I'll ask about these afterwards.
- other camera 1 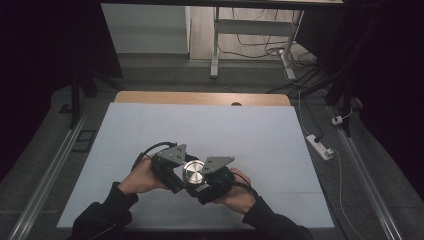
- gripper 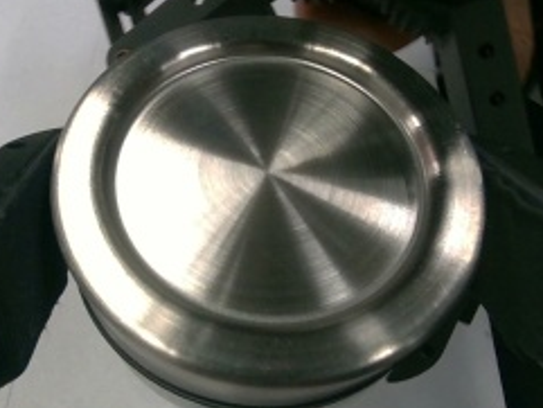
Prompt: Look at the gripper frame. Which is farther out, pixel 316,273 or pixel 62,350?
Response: pixel 62,350

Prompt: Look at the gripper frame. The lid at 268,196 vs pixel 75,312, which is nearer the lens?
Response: the lid at 268,196

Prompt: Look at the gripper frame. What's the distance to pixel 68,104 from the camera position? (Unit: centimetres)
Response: 25.8 cm

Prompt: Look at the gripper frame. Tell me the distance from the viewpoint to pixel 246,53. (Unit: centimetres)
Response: 9.1 cm

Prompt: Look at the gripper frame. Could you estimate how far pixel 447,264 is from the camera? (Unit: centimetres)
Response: 8.0 cm

